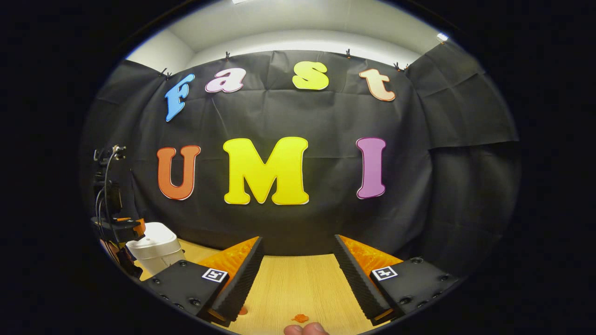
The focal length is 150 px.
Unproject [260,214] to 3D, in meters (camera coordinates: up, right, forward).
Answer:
(-0.203, -0.158, 0.595)

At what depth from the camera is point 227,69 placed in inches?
22.39

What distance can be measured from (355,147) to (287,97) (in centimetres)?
40.8

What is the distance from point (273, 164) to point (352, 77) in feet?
2.36

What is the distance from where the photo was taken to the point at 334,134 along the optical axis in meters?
0.61

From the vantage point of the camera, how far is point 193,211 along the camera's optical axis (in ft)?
1.83

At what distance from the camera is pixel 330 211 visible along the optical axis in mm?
612

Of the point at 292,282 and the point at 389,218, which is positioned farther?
the point at 389,218

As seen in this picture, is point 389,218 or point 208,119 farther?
point 389,218

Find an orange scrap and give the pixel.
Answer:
(300, 318)

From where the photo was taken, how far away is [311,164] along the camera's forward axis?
0.60 meters

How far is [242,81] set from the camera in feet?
1.94

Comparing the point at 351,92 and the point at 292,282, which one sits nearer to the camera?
the point at 292,282

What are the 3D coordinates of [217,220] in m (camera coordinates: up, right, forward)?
(-0.254, -0.369, 0.581)

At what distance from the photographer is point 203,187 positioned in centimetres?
56.5

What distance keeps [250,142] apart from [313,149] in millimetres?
265

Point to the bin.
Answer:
(156, 251)

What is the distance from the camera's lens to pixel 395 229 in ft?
2.07

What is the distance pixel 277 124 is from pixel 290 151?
14.5 centimetres
